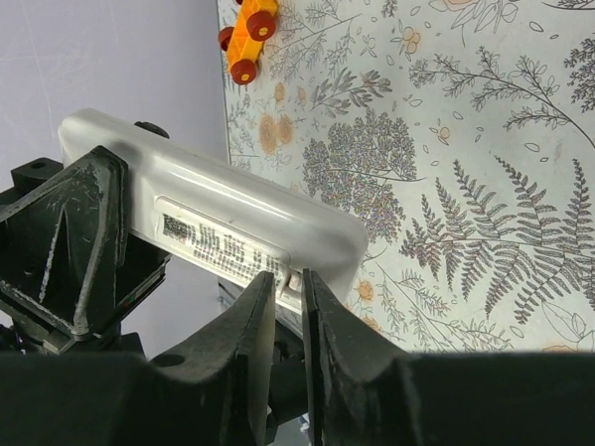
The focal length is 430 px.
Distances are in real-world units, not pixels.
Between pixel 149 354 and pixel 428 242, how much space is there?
57.9 cm

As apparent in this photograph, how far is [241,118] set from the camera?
1.775 ft

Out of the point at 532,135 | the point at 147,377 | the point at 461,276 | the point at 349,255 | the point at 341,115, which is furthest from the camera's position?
the point at 341,115

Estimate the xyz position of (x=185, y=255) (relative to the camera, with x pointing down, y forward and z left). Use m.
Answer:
(0.013, 0.170, 0.045)

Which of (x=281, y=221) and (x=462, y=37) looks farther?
(x=462, y=37)

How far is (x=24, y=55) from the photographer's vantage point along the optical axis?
1.740 ft

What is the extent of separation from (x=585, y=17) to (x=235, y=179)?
17.7cm

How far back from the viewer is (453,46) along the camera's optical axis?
259mm

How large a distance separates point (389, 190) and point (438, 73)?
0.305 ft

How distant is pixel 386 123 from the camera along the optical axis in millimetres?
319

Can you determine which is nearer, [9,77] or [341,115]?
[341,115]

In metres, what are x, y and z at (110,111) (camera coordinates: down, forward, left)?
(-0.156, 0.597, 0.262)

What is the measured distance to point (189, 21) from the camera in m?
0.622

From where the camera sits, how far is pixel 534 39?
0.217 meters

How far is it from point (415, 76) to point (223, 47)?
0.273 meters

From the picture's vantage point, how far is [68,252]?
0.180 m

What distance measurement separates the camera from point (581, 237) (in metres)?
0.216

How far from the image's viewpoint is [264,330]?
0.103 m

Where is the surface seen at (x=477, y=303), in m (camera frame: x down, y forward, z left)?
(0.052, 0.279, -0.116)

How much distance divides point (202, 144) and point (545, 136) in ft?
1.759

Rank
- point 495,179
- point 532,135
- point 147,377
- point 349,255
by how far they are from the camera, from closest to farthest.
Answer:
point 147,377 → point 349,255 → point 532,135 → point 495,179

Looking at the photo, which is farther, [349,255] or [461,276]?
[461,276]

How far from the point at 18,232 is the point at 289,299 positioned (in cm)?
12.8
